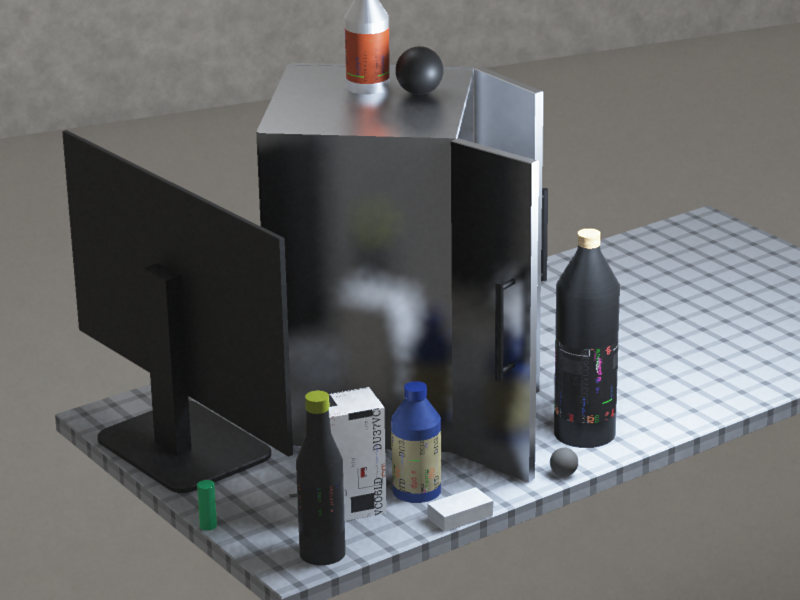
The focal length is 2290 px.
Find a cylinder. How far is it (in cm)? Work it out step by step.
Pixel: (207, 505)
Edge pixels: (205, 480), (208, 530)
Size in pixels = sqrt((208 - 205)^2 + (530 - 480)^2) = 50 px
Actual size: about 7.0 cm
Depth = focal length * actual size / size in pixels = 2290 * 7.0 / 50 = 320.6 cm
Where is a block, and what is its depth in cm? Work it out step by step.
Pixel: (460, 509)
Edge pixels: (429, 519), (491, 499)
Size in pixels = sqrt((491 - 429)^2 + (519 - 499)^2) = 65 px
Actual size: about 8.7 cm
Depth = focal length * actual size / size in pixels = 2290 * 8.7 / 65 = 306.5 cm
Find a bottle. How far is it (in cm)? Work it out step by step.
Pixel: (320, 487)
Edge pixels: (297, 479), (342, 477)
Size in pixels = sqrt((342 - 297)^2 + (479 - 477)^2) = 45 px
Actual size: about 5.7 cm
Depth = focal length * actual size / size in pixels = 2290 * 5.7 / 45 = 290.1 cm
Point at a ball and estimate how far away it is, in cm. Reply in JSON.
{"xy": [564, 462], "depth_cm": 313.2}
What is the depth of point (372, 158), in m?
3.044
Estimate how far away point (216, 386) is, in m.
3.117
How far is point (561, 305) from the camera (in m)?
3.155
